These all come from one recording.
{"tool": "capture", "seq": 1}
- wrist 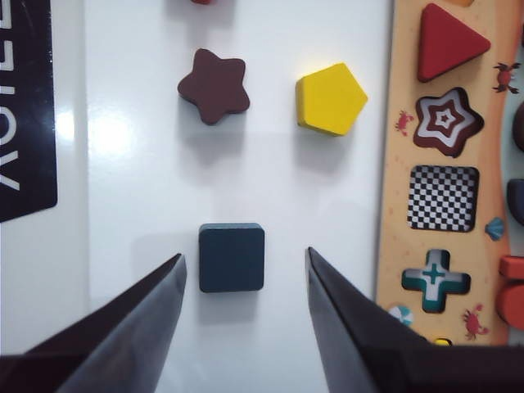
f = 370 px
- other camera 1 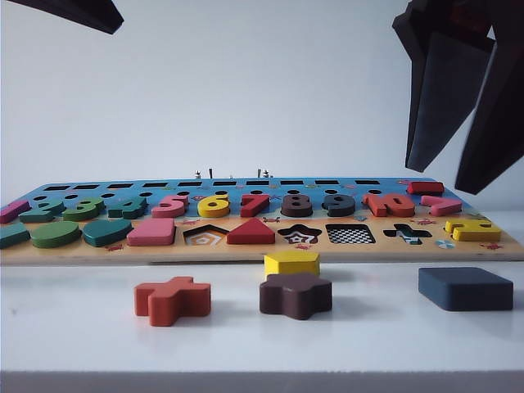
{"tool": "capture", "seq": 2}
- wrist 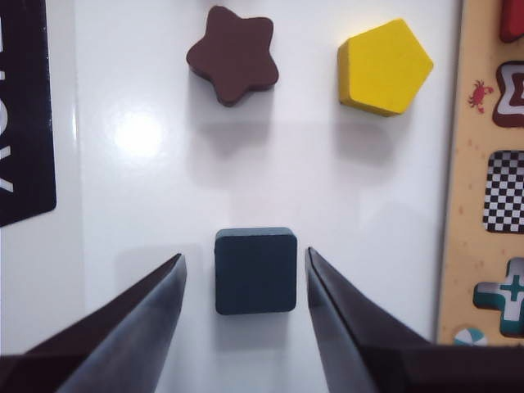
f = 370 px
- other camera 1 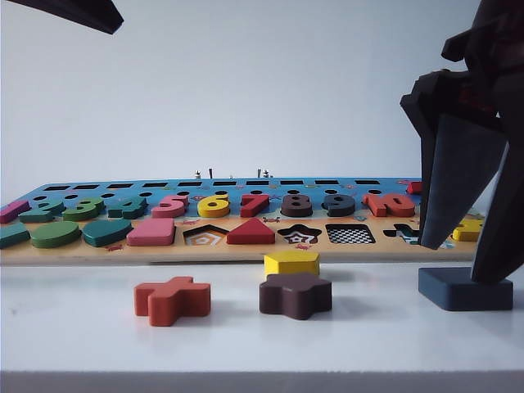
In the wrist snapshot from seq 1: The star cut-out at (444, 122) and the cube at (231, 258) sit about 13.7 cm from each other.
